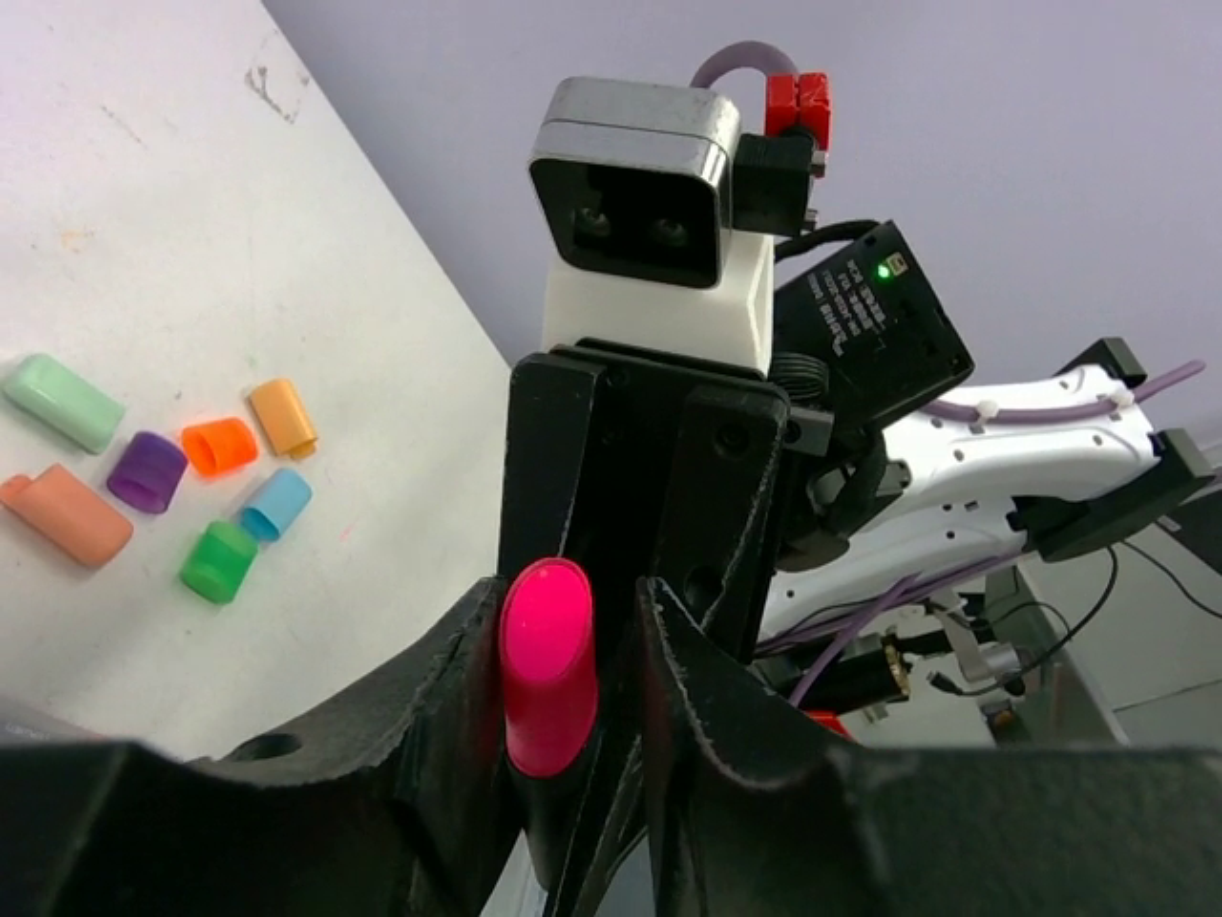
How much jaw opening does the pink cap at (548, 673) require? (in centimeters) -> 1.6cm
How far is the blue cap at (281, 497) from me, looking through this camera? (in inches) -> 15.2in
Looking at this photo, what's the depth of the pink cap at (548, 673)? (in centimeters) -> 11.9cm
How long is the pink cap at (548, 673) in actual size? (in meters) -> 0.038m
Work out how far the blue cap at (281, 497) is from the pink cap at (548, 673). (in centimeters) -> 31.4cm
